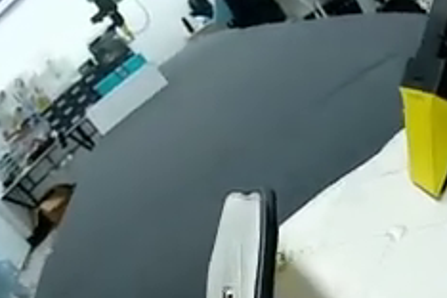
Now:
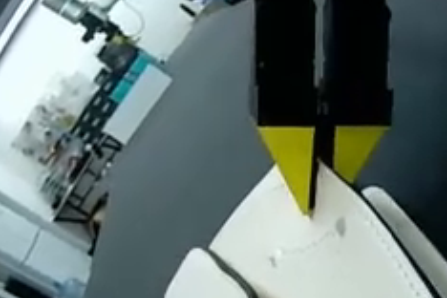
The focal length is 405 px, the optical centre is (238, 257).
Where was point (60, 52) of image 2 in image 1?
[56, 30]
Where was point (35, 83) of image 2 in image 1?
[22, 55]
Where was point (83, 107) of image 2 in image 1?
[60, 93]
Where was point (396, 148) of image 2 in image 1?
out of view
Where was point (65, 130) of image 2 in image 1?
[37, 111]
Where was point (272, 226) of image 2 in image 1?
[386, 201]
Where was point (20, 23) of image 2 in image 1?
out of view
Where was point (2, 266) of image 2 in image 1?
out of view
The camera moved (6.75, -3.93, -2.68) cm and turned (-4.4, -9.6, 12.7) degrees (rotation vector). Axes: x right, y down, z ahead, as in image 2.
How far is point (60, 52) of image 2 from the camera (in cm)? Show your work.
Match in image 1: (56, 30)
Lens distortion: too large to triangulate
Depth by eye ≈ 473.4 cm
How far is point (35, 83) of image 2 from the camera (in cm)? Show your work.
Match in image 1: (22, 55)
Lens distortion: too large to triangulate
Depth by eye ≈ 485.7 cm
